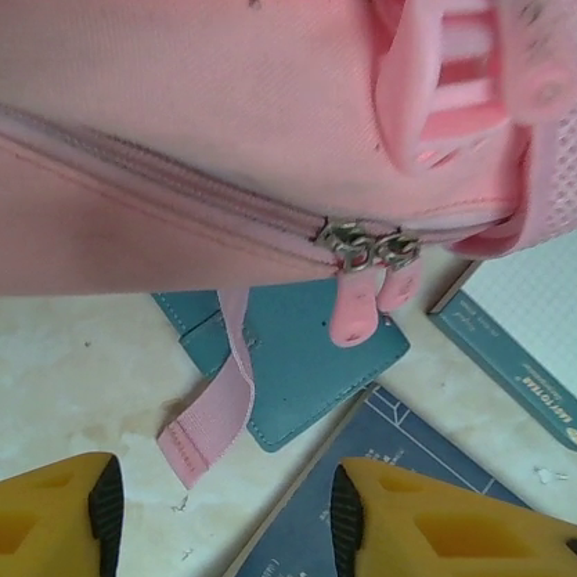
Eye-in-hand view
Q: Which lateral side of the fingertips, as seen in the photo, is the teal case at (309, 363) on?
A: right
Q: Which horizontal direction does the teal case at (309, 363) take toward the pink strap at (212, 411) in this image, right or left?
A: left
Q: Does moving the gripper forward 5.8 cm result in the fingertips stopping short of the pink strap at (212, 411)? Yes or no?
A: yes
